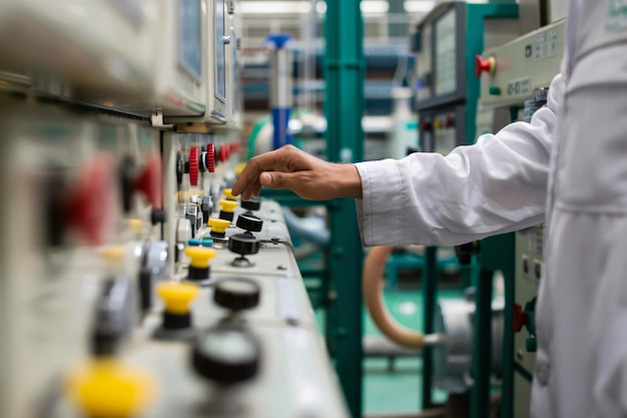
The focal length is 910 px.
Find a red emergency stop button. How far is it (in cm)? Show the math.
Pixel: (91, 200)
Edge pixels: (86, 240), (97, 156)
Size in pixels = √((97 − 86)² + (240 − 156)²) = 85 px
Real size ≈ 4.0 cm
Depth = focal length × real size ÷ size in pixels = 910 × 4.0 ÷ 85 = 42.8 cm
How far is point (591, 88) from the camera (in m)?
0.568
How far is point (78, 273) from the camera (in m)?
0.450
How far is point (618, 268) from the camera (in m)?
0.545
